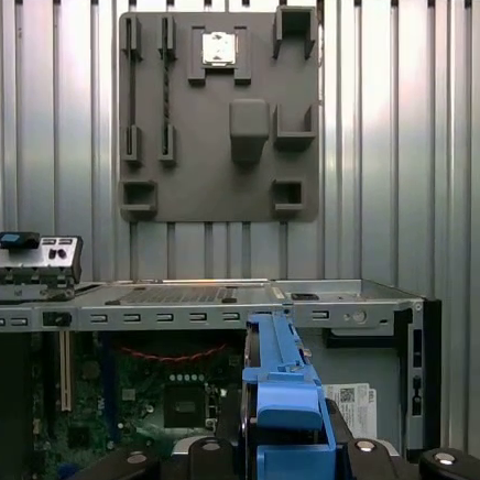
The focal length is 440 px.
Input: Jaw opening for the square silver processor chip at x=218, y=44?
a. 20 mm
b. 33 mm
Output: b
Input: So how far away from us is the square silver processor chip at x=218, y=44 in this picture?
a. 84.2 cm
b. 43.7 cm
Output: b
